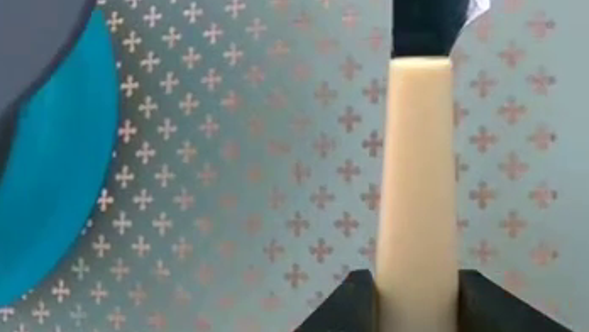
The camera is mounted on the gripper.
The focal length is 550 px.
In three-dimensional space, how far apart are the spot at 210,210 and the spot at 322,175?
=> about 1.5 inches
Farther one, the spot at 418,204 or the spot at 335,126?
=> the spot at 335,126
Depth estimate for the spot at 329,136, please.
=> about 6.6 inches
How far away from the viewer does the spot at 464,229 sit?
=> about 5.9 inches
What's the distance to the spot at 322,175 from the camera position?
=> about 6.6 inches
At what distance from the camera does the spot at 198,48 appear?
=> about 7.5 inches
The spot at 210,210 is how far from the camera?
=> about 7.1 inches
